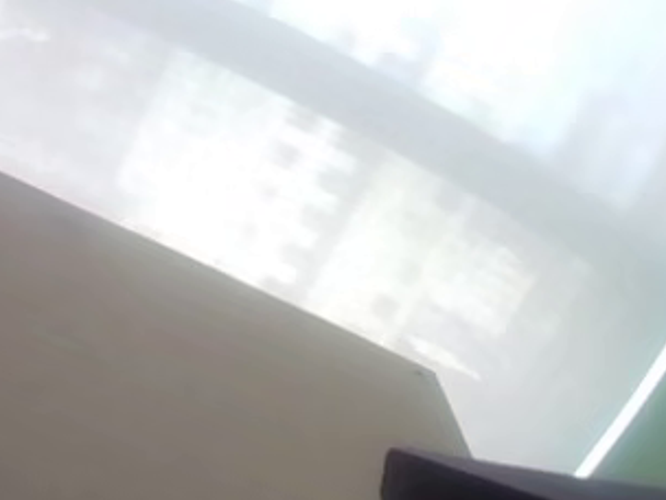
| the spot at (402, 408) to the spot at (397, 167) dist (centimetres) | 25.6 |
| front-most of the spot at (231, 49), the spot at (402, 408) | spot at (402, 408) |
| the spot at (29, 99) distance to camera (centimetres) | 62.8 |
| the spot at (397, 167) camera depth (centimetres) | 68.9 |
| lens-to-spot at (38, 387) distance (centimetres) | 31.6 |
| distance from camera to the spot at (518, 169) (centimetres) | 70.3 |
